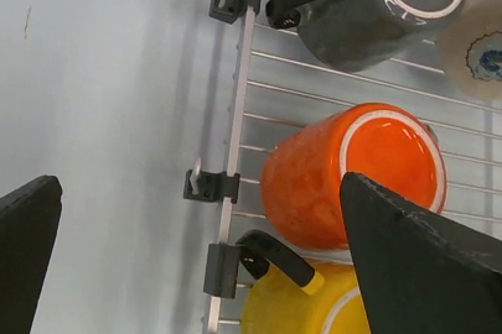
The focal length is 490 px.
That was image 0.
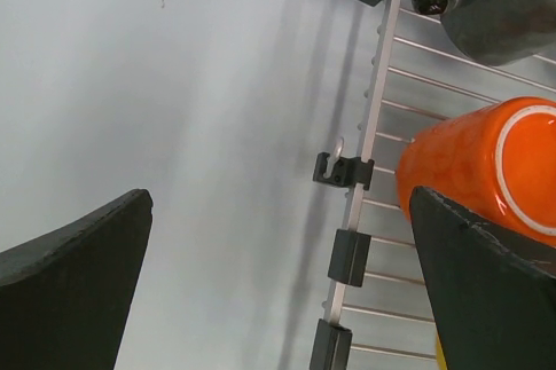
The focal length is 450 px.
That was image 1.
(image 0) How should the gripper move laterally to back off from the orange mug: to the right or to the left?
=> left
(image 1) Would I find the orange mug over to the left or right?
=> right
